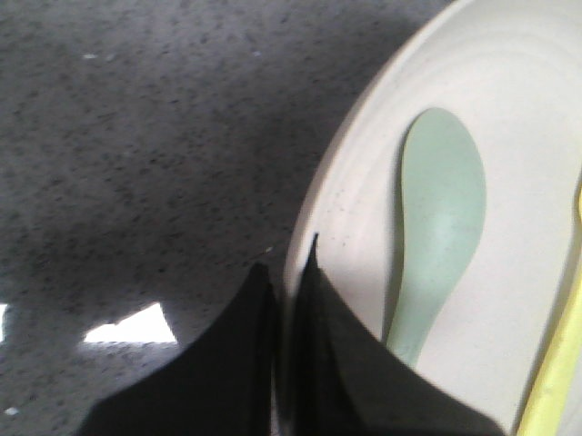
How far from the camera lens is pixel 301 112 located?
24.0 cm

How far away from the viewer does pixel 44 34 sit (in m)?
0.191

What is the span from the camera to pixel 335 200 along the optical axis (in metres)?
0.141

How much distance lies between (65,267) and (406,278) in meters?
0.141

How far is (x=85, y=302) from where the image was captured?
19.4 cm

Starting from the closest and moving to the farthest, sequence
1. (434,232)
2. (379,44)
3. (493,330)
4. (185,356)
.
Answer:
(185,356) < (434,232) < (493,330) < (379,44)

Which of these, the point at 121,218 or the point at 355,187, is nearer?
the point at 355,187

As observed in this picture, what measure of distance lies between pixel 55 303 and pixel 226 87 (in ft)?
0.409

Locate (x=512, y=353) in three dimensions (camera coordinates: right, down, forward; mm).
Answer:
(98, 69, 199)

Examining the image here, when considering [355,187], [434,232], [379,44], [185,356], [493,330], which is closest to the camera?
[185,356]

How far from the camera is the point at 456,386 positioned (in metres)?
0.183

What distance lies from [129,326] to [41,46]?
12.7cm

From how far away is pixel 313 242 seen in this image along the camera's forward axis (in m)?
0.111

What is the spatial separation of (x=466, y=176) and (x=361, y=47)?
0.395 ft

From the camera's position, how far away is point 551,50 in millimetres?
171

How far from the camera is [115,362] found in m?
0.198

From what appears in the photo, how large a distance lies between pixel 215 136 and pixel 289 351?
13.7 cm

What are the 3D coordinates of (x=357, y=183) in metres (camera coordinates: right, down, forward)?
(0.022, -0.005, 0.146)

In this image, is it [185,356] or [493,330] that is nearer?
[185,356]

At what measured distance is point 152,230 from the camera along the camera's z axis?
0.206m

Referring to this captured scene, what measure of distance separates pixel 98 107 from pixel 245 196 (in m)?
0.078

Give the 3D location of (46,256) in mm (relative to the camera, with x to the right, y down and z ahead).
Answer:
(-103, 25, 188)

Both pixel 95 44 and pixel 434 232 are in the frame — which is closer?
pixel 434 232
